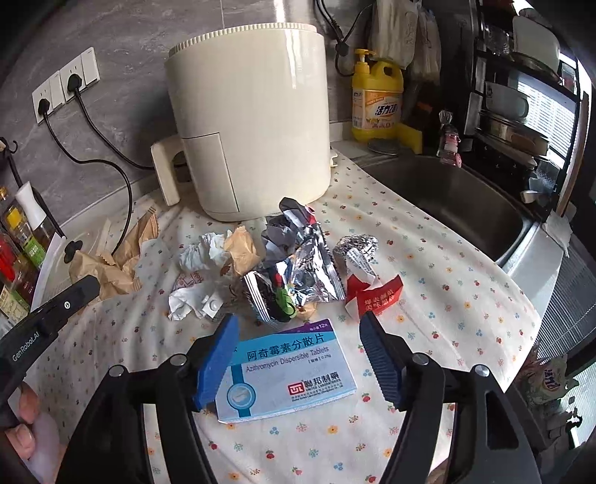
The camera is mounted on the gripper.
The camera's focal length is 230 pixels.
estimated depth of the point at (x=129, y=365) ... 0.170 m.
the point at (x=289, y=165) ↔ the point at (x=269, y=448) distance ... 0.290 m.
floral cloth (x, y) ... (x=428, y=298)
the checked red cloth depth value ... Not in view.
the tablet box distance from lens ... 0.153 m.
